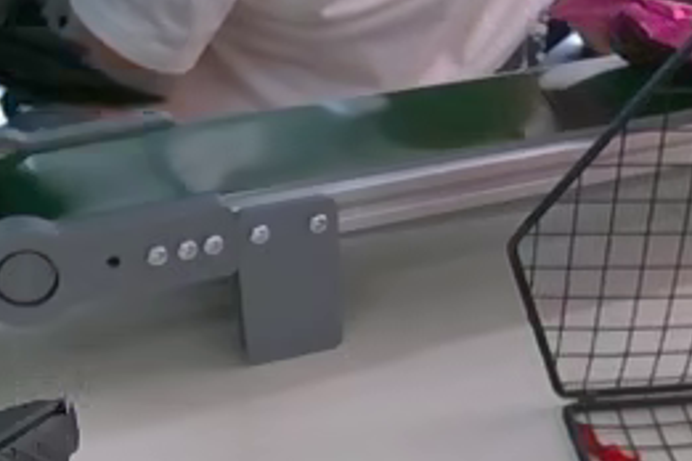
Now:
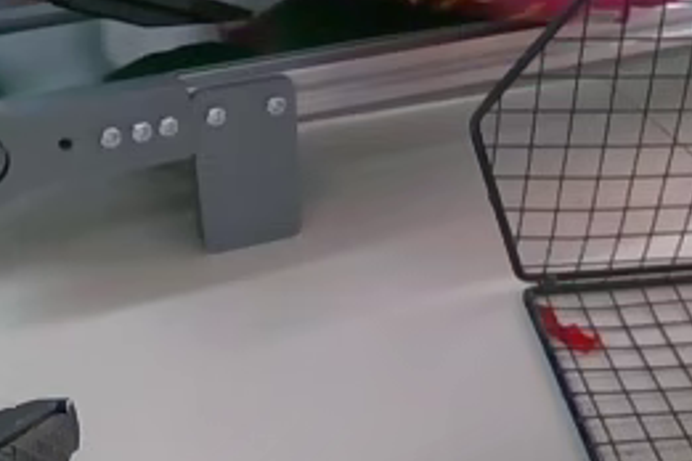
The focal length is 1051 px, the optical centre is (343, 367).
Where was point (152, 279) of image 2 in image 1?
[196, 390]
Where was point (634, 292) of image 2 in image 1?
[675, 410]
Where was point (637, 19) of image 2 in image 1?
[675, 140]
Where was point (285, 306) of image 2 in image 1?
[325, 420]
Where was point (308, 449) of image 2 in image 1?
out of view
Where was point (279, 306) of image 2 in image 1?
[320, 420]
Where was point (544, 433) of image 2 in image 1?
out of view
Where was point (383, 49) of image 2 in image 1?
[425, 167]
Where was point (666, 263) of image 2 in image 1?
out of view
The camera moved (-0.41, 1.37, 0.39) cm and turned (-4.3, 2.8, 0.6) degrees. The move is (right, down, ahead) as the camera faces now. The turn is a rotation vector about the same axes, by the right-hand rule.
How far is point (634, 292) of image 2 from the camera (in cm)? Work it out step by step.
Same point in image 1: (675, 410)
Lens distortion: small
Corrected for the turn = (675, 410) rotated by (4.3, -2.8, -0.6) degrees = (619, 328)
Parallax in y = 328 − 292 = 36 px
Pixels from centre = 328 − 367 = -39 px
Depth = (focal length × move down − pixels from centre × move ahead) ÷ parallax = (1051 × 1.37 − (-39) × 0.39) ÷ 36 = (1439.87 − (-15.21)) ÷ 36 = 1455.08 ÷ 36 = 40.4 cm
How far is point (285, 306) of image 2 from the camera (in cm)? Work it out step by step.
Same point in image 1: (325, 420)
Lens distortion: small
Corrected for the turn = (325, 420) rotated by (4.3, -2.8, -0.6) degrees = (274, 342)
Parallax in y = 342 − 306 = 36 px
Pixels from centre = 342 − 367 = -25 px
Depth = (focal length × move down − pixels from centre × move ahead) ÷ parallax = (1051 × 1.37 − (-25) × 0.39) ÷ 36 = (1439.87 − (-9.75)) ÷ 36 = 1449.62 ÷ 36 = 40.3 cm
